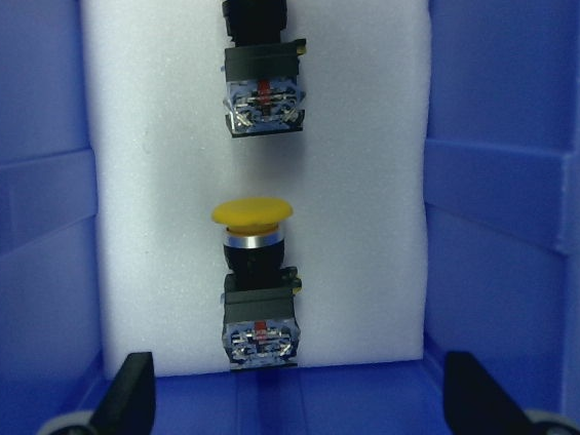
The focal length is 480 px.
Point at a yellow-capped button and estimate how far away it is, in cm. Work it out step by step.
Location: (250, 214)
Edges: (211, 215), (290, 215)
Size in pixels = 290 - 211 = 79 px
True size ≈ 3.8 cm
Distance from the camera = focal length · true size / size in pixels = 480 · 3.8 / 79 = 23.1 cm
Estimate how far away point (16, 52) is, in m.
0.173
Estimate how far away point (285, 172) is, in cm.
24.5
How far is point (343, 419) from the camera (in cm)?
22.0
